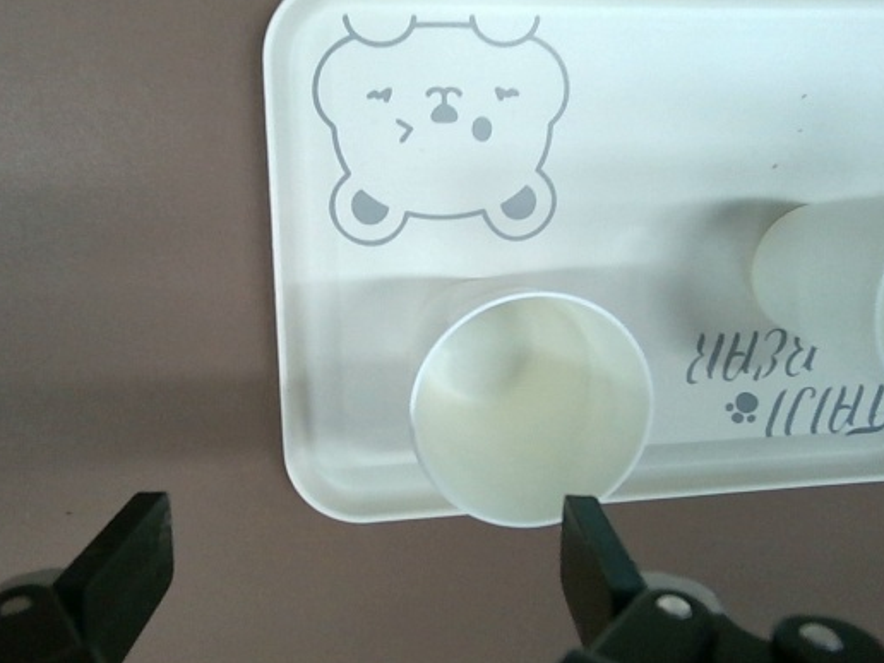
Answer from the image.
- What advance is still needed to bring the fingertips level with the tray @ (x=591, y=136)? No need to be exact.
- 12 centimeters forward.
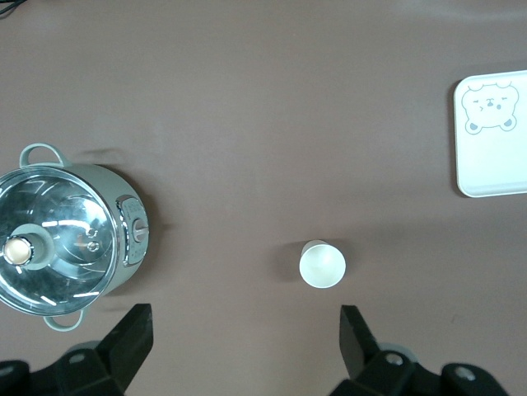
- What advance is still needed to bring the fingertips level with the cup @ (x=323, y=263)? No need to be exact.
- 37 centimeters forward.
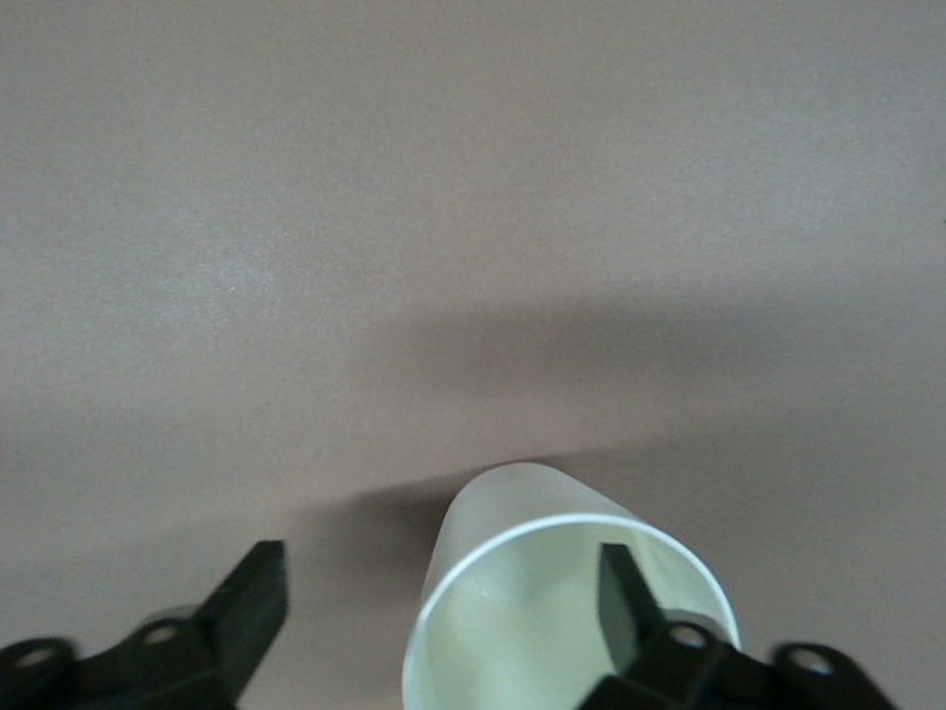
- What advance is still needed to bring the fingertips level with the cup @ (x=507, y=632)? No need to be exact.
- 3 centimeters forward.
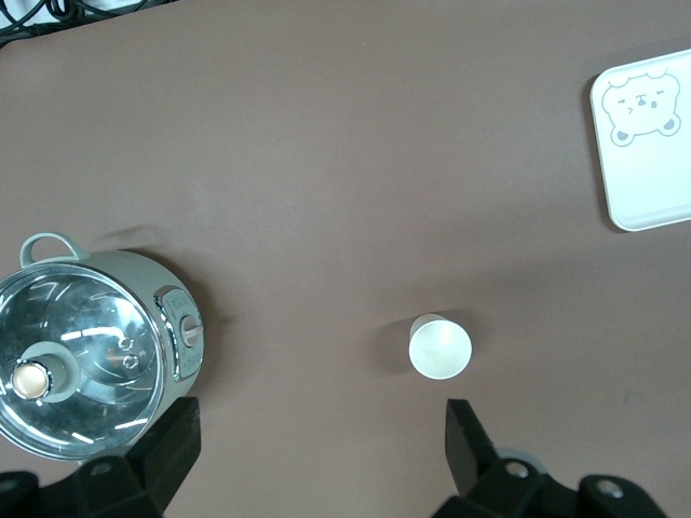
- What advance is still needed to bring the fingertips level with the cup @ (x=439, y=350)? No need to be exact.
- 35 centimeters forward.
